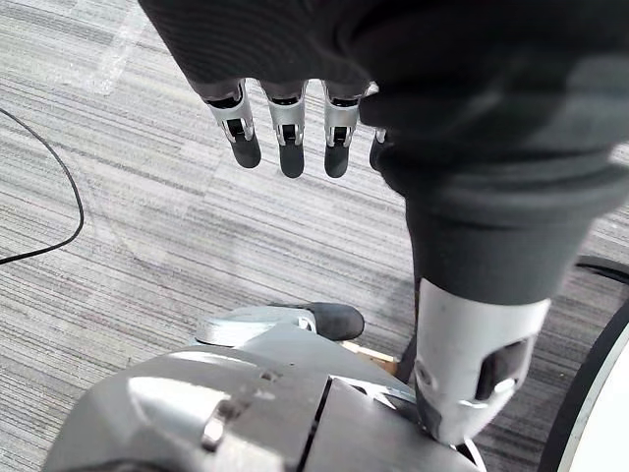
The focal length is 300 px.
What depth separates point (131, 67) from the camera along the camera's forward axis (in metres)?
0.634

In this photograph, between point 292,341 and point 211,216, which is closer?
point 292,341

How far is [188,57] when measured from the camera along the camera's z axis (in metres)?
0.092

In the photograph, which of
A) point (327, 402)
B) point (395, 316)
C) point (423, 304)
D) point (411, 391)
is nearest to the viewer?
point (423, 304)

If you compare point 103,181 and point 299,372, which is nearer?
point 299,372

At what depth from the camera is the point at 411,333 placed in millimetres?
541

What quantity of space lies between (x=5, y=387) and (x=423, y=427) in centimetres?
72.7

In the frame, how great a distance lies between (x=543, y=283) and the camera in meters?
0.063

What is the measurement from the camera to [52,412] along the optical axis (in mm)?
496

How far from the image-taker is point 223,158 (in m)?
0.602

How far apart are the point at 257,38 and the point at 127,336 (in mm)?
597

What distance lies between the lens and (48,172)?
58.1cm

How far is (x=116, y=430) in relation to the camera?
0.213 feet

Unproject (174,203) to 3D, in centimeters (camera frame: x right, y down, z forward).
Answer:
(-28.9, -8.0, 58.1)

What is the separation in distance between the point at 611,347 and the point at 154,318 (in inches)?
24.20

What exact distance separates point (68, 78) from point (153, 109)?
199mm

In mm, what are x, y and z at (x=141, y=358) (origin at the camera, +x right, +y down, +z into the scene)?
(-315, 199, 518)

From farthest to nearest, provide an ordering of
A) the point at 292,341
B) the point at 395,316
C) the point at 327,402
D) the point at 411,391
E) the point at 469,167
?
the point at 395,316 → the point at 292,341 → the point at 411,391 → the point at 327,402 → the point at 469,167

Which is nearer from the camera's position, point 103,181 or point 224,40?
point 224,40

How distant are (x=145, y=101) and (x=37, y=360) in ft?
1.719

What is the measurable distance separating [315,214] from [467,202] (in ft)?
1.739

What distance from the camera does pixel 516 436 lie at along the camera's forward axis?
0.506 m

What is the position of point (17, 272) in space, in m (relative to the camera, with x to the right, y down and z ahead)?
(-0.558, 0.053, 0.540)
